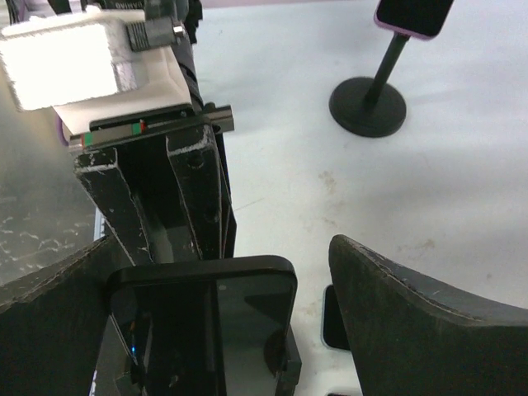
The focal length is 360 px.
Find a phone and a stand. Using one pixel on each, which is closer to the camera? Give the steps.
Phone: at (412, 16), depth ≈ 37.3 cm
Stand: at (366, 102), depth ≈ 52.5 cm
Comparison: 37.3 < 52.5
Closer to the camera: phone
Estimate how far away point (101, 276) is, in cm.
12.6
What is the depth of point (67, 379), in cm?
10.0
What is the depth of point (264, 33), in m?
0.627
